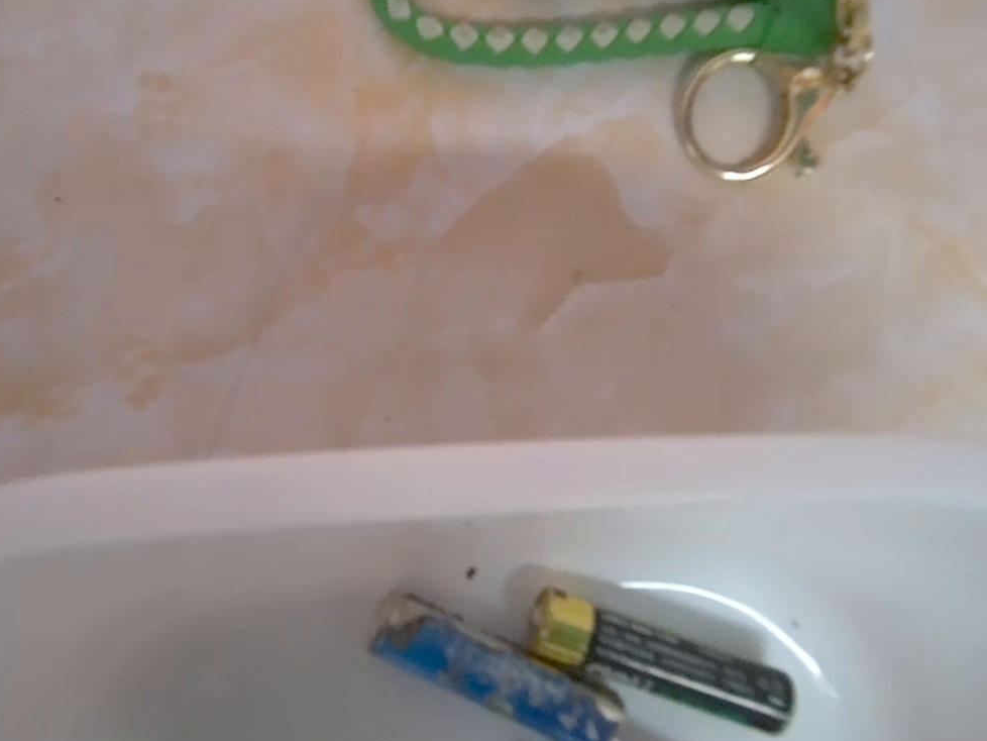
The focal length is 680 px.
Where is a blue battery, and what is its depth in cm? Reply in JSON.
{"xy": [430, 643], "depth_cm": 10.8}
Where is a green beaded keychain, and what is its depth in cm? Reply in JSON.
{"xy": [786, 20], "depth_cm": 12.8}
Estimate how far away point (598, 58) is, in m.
0.130
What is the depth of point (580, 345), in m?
0.127
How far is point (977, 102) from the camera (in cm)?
13.7
